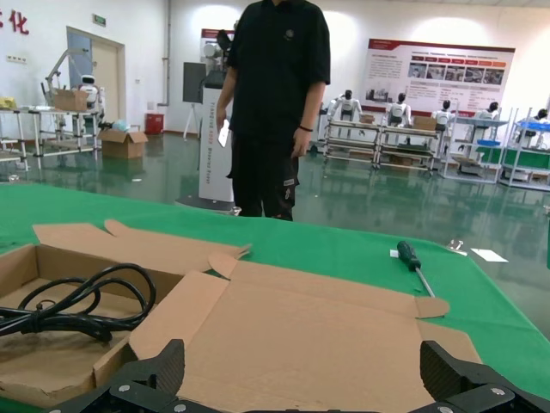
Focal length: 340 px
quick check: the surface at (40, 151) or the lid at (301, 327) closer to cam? The lid at (301, 327)
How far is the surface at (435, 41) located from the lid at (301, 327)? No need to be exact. 23 feet
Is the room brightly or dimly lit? Brightly lit
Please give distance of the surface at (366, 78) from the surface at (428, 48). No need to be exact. 4 feet
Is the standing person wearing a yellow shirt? No, the standing person's shirt is black.
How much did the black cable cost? The photo doesn't show what the cable cost, so I can't tell.
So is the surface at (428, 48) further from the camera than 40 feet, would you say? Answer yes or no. No
